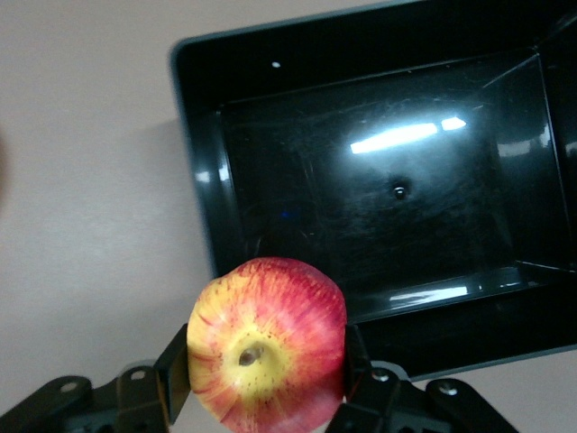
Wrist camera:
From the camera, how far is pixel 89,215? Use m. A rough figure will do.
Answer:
0.32
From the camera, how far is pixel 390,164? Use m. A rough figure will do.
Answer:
0.32
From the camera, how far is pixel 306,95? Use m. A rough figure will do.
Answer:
0.32
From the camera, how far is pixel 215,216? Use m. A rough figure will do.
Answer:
0.25
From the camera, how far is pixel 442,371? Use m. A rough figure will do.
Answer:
0.22
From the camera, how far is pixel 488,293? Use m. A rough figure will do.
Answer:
0.32
